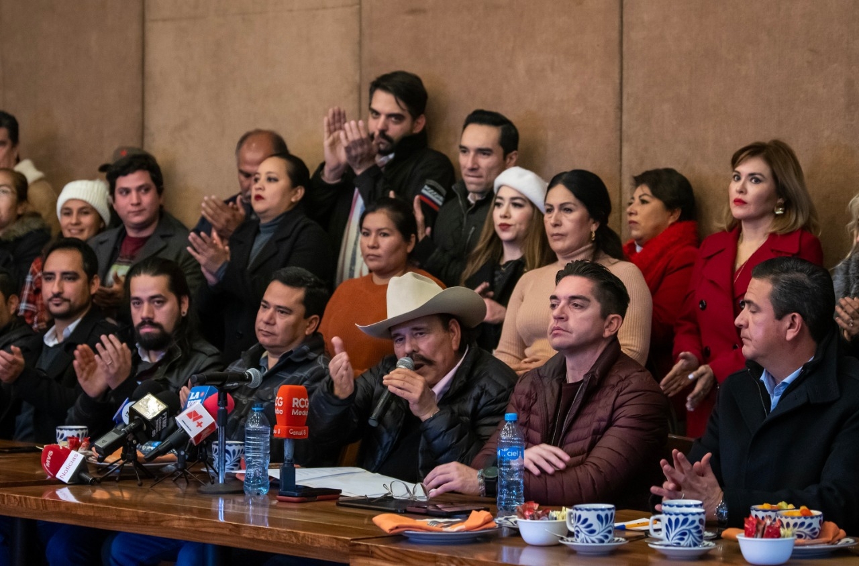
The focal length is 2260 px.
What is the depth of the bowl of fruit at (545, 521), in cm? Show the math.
Opposite edges: (517, 523), (566, 523)
True span across the line of sight: about 10.4 cm
Apparent span = 566 - 517 = 49 px
Depth = focal length * true span / apparent span = 2260 * 10.4 / 49 = 479.7 cm
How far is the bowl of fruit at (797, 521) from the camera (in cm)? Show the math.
Opposite edges: (777, 516), (822, 516)
True span across the line of sight: about 9.4 cm
Apparent span = 822 - 777 = 45 px
Depth = focal length * true span / apparent span = 2260 * 9.4 / 45 = 472.1 cm
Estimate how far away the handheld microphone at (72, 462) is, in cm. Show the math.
Opposite edges: (41, 460), (97, 481)
True span across the line of sight: about 17.4 cm
Apparent span = sqrt((97 - 41)^2 + (481 - 460)^2) = 60 px
Depth = focal length * true span / apparent span = 2260 * 17.4 / 60 = 655.4 cm
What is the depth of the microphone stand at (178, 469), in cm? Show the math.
Opposite edges: (155, 480), (205, 480)
True span across the line of sight: about 14.8 cm
Apparent span = 205 - 155 = 50 px
Depth = focal length * true span / apparent span = 2260 * 14.8 / 50 = 669.0 cm
